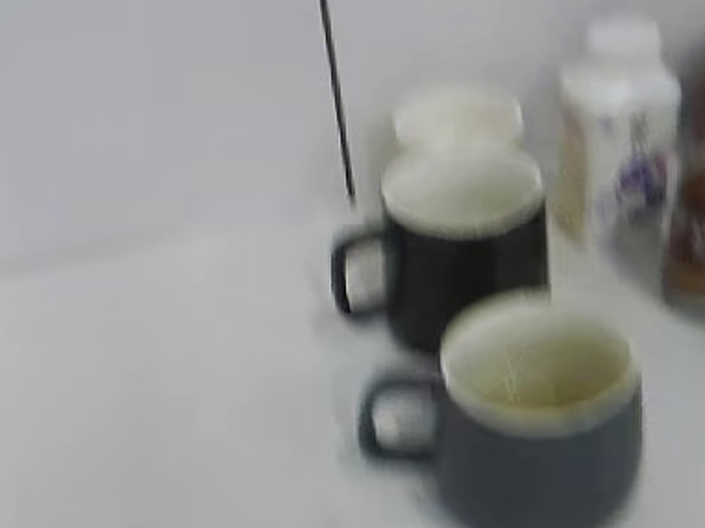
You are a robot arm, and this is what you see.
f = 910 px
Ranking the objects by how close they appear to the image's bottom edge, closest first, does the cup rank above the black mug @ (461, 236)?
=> Yes.
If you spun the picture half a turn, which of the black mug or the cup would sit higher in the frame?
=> The cup.
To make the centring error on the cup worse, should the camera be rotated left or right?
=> Left.
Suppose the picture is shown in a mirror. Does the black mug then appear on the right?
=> No.
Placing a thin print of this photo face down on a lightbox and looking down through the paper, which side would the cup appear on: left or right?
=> Left.
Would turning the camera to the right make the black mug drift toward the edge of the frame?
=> No.
